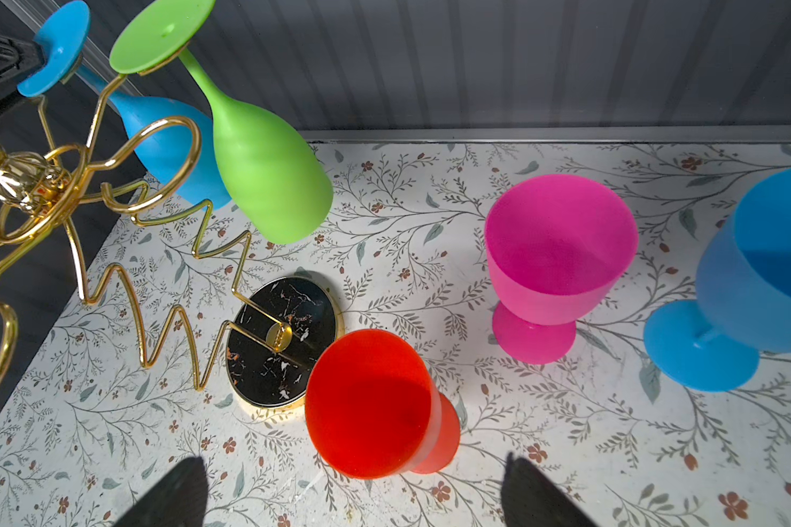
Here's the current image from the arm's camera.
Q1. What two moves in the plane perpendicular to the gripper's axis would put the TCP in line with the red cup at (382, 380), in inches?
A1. right by 1; down by 5

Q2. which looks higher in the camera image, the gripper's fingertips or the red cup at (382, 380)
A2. the red cup at (382, 380)

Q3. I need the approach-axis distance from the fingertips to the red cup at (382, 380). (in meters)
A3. 0.16

